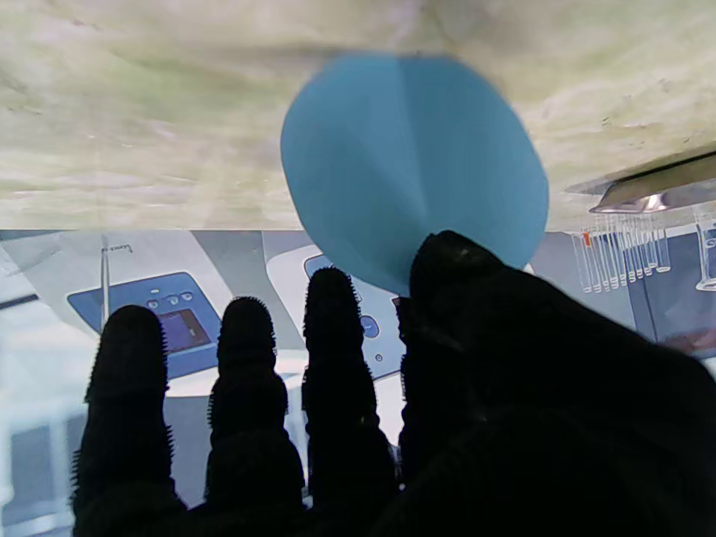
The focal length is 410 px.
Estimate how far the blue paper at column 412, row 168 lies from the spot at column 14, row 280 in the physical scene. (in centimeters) Looks like 37.5 centimeters.
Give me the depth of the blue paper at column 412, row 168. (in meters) I'd estimate 0.108 meters.
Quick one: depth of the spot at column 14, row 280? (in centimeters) The camera is 32.8 centimeters from the spot at column 14, row 280.
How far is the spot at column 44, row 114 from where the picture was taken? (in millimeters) The depth is 141 millimeters.
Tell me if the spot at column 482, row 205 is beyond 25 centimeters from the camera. no
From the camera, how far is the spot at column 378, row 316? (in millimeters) The depth is 499 millimeters.
